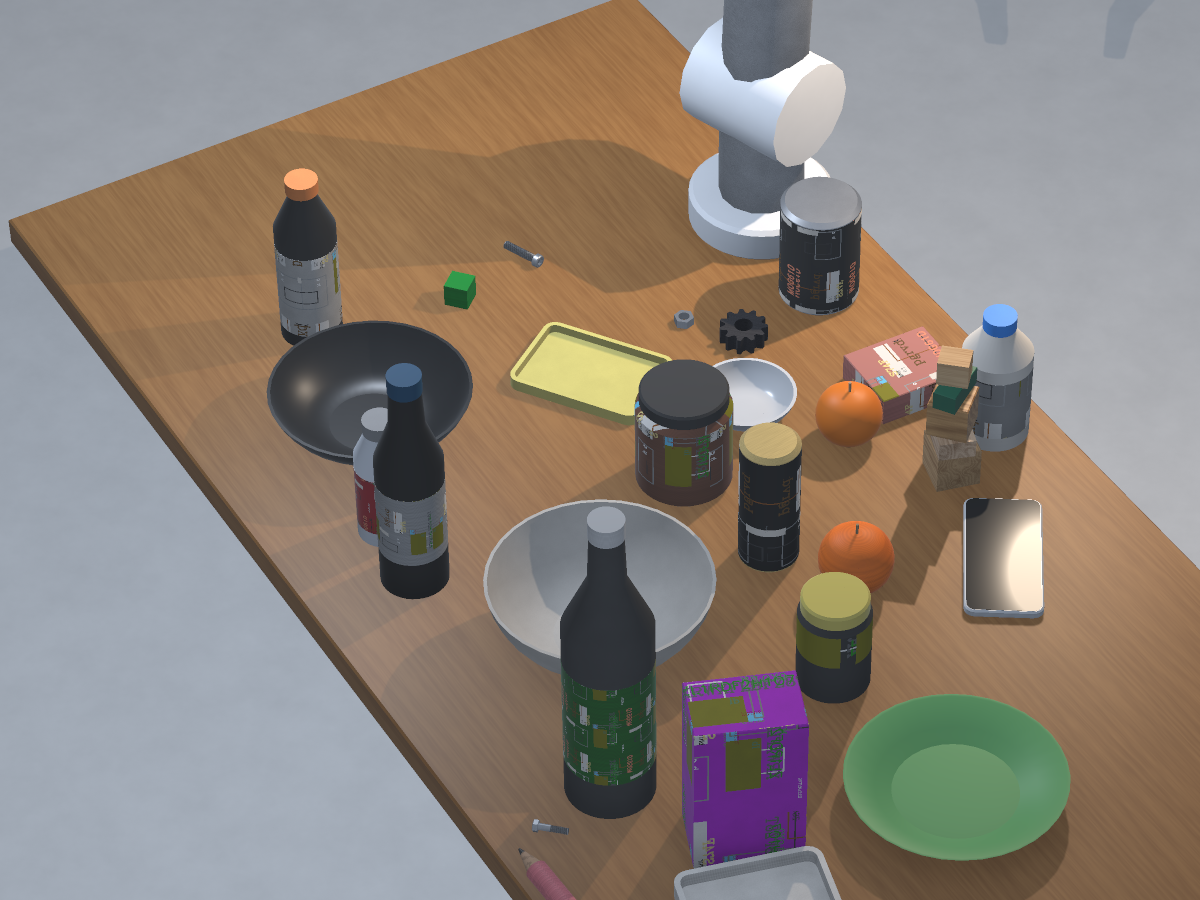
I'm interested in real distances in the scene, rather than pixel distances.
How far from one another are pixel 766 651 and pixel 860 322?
0.43m

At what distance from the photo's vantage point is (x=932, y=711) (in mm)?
3681

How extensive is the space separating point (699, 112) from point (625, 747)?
2.474ft

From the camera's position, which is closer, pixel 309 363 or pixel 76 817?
pixel 309 363

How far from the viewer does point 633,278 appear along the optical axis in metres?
4.12

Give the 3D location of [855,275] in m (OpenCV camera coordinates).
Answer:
(0.233, -0.159, 4.061)

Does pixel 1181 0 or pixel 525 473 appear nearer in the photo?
pixel 525 473

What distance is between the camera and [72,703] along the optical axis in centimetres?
466.6

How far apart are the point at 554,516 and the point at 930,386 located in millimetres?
390

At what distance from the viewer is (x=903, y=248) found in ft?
17.03

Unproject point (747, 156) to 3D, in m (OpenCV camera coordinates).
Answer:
(0.135, -0.270, 4.084)

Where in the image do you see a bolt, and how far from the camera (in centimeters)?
(525, 254), 412.9 centimeters

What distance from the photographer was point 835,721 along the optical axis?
369.8 cm

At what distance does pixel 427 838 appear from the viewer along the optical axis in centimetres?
452.0

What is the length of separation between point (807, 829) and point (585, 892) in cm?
19.2

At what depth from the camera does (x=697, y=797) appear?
11.555 feet

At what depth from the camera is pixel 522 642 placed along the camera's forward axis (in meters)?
3.68

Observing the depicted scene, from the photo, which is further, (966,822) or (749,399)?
(749,399)

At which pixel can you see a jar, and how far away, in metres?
(834, 638), 3.653 metres
